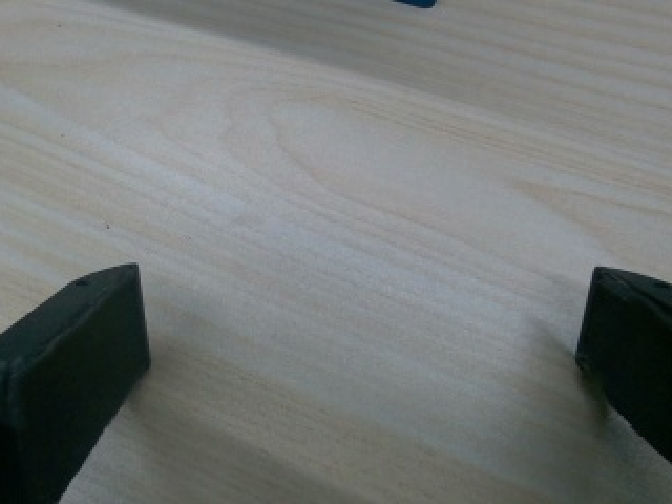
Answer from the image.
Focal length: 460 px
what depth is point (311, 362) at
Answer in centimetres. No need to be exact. 10
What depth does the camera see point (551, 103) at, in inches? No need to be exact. 5
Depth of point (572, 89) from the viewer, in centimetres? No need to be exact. 14
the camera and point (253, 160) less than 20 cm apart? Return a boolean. true
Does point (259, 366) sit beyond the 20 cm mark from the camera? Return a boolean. false
